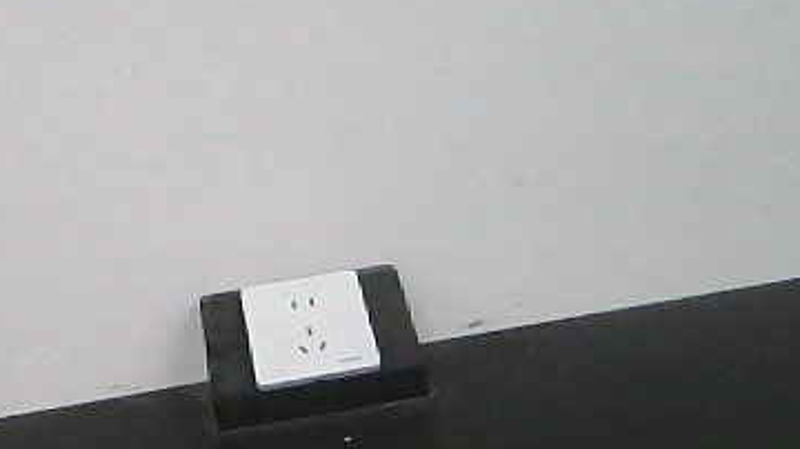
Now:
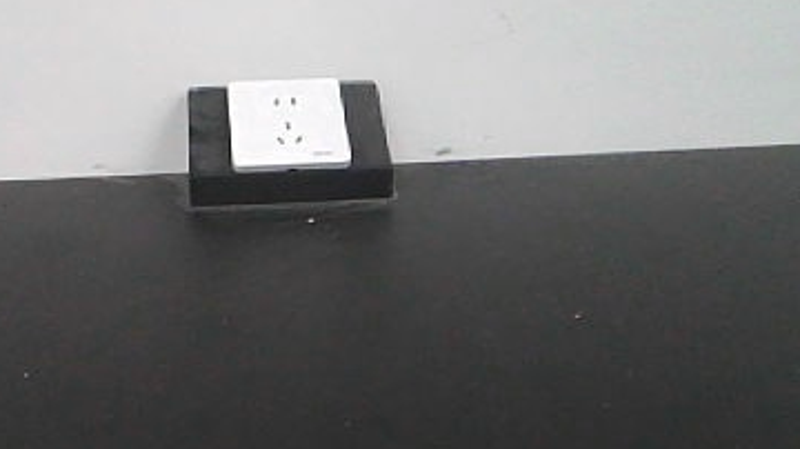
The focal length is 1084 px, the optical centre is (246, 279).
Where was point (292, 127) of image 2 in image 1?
[314, 333]
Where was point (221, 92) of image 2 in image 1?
[234, 298]
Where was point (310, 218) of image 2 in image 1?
[346, 436]
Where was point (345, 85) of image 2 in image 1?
[363, 274]
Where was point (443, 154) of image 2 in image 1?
[475, 326]
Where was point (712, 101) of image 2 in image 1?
[753, 235]
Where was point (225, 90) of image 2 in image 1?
[238, 295]
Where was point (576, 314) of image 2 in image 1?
out of view
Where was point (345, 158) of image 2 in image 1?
[374, 362]
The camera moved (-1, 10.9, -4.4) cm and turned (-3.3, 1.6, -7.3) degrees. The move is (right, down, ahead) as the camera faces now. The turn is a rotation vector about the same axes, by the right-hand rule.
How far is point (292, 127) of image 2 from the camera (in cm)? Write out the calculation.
In image 1: (314, 333)
Lens distortion: small
With the camera's turn undone = (314, 333) rotated by (3.3, -1.6, 7.3) degrees = (280, 277)
Parallax in y = 277 - 127 = 150 px
Pixels from centre = 277 - 279 = -2 px
Depth = (focal length · move down - pixels from centre · move ahead) / parallax = (1084 · 10.9 - (-2) · (-4.4)) / 150 = (11815.6 - 8.8) / 150 = 11806.8 / 150 = 78.7 cm
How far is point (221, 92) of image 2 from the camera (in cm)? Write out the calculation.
In image 1: (234, 298)
Lens distortion: small
With the camera's turn undone = (234, 298) rotated by (3.3, -1.6, 7.3) degrees = (205, 232)
Parallax in y = 232 - 92 = 140 px
Pixels from centre = 232 - 279 = -47 px
Depth = (focal length · move down - pixels from centre · move ahead) / parallax = (1084 · 10.9 - (-47) · (-4.4)) / 140 = (11815.6 - 206.8) / 140 = 11608.8 / 140 = 82.9 cm
